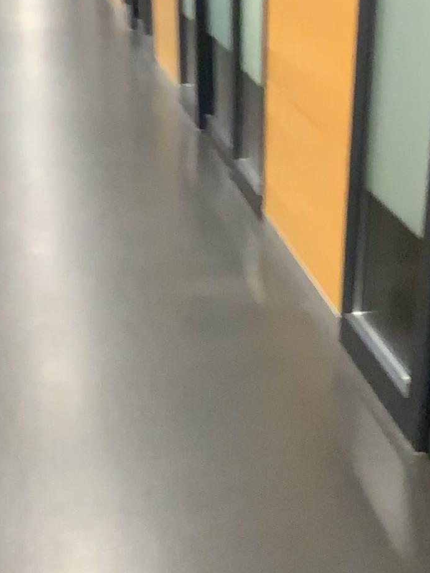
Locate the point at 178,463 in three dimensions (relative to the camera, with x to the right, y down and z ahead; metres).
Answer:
(-0.09, 0.45, 2.48)

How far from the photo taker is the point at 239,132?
423 cm

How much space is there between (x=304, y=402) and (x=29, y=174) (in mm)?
2317

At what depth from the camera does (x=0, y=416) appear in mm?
2687

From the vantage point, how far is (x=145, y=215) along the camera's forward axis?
4.10 meters

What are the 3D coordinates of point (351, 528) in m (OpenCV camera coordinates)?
(0.31, 0.55, 2.22)

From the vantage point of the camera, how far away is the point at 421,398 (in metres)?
2.37

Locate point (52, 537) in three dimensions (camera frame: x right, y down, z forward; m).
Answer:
(-0.37, 0.57, 2.20)

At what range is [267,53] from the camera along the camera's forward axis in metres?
3.21

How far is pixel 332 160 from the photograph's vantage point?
2.94m

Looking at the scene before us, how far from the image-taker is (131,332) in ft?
10.3

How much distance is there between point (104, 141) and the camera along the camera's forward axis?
197 inches

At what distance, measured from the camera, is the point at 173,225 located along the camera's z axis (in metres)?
4.01
